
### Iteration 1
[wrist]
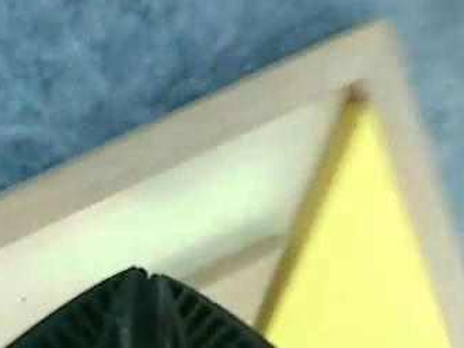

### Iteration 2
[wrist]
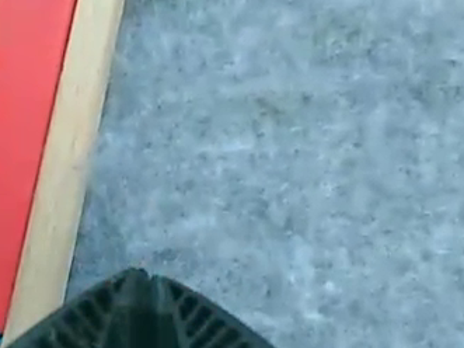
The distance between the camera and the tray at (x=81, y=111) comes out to 14.3 centimetres.
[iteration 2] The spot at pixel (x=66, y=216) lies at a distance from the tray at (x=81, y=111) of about 2.4 centimetres.
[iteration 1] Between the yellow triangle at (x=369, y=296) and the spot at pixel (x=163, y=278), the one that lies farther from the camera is the yellow triangle at (x=369, y=296).
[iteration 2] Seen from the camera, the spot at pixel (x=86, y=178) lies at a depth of 14.6 centimetres.
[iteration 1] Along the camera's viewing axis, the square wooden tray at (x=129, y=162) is 13.0 centimetres out.
